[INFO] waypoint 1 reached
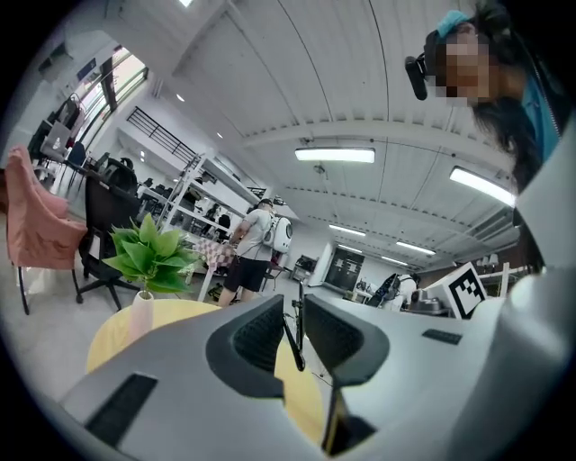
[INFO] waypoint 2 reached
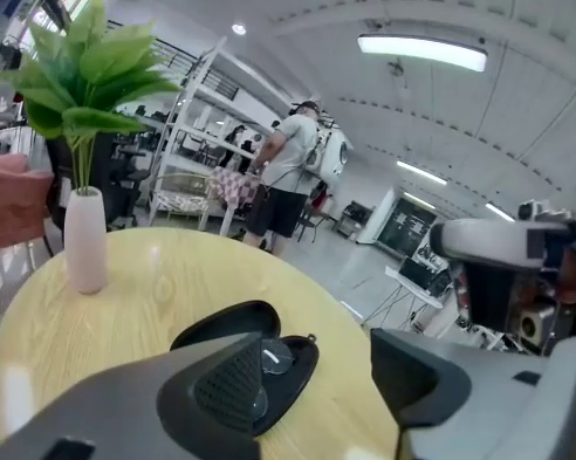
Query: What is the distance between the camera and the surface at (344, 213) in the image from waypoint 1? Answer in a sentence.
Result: It's 4.14 meters away.
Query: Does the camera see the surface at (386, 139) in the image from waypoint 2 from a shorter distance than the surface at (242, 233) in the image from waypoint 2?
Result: No.
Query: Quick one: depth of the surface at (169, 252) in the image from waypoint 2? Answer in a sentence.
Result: It's 0.33 meters away.
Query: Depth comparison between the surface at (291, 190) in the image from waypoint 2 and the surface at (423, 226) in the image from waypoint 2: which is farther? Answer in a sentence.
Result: The surface at (423, 226) in the image from waypoint 2 sits farther back.
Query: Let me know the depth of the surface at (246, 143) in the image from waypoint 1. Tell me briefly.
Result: 2.45 meters.
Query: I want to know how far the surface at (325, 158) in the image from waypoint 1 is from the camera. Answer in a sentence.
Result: It's 1.86 meters away.
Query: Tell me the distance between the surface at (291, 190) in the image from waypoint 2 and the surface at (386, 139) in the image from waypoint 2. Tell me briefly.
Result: 3.67 meters
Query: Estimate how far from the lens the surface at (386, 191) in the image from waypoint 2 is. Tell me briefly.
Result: Roughly 4.77 meters.
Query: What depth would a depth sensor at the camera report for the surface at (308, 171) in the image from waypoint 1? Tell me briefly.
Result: Looks like 2.95 meters.
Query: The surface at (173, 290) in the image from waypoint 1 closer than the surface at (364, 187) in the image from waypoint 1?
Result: Yes.
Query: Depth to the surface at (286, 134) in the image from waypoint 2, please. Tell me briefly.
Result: Looks like 1.26 meters.
